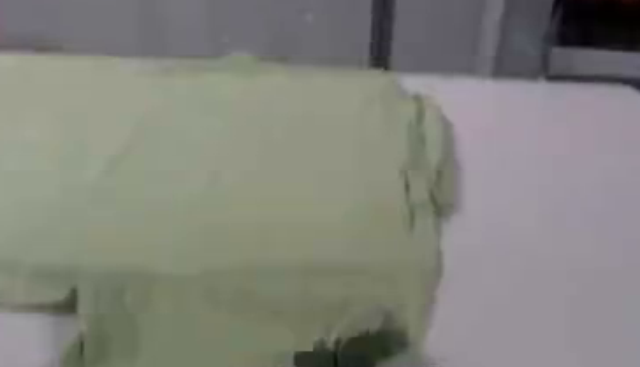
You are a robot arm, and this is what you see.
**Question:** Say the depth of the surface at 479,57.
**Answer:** 66.9 in.

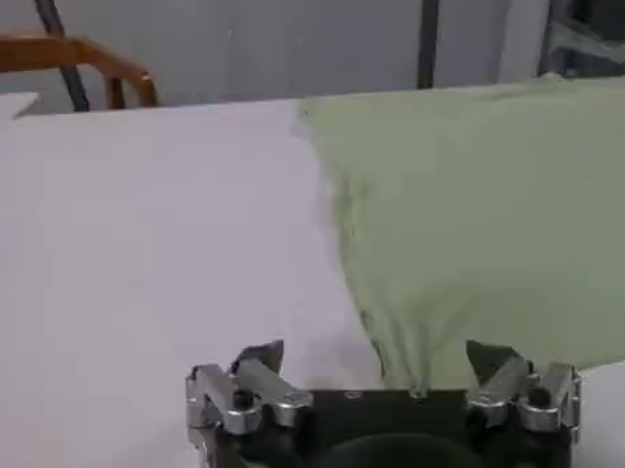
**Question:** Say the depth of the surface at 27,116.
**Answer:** 24.9 in.

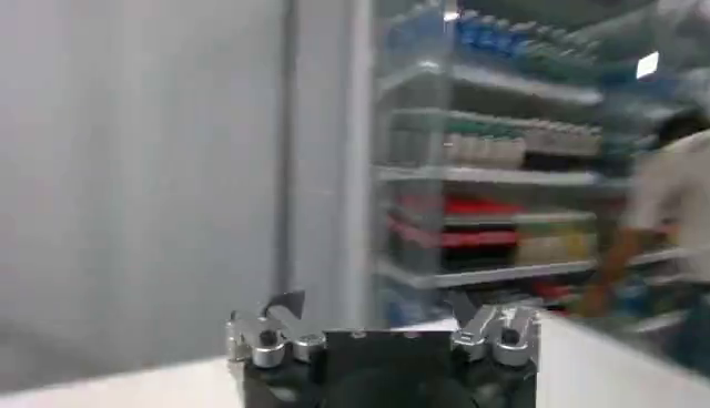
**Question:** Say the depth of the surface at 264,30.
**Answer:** 59.2 in.

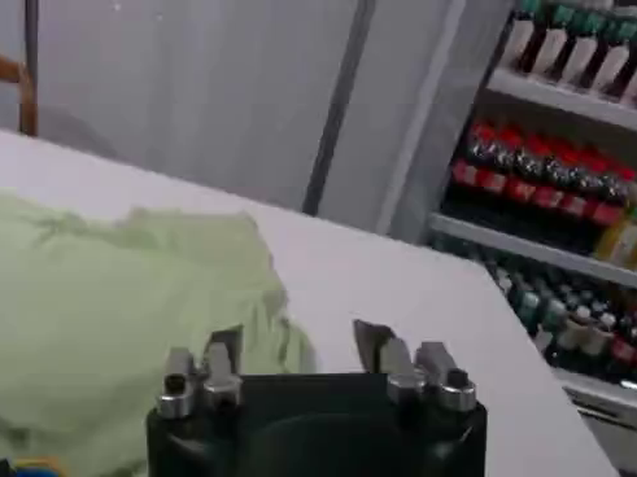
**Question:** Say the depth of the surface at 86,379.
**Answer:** 11.6 in.

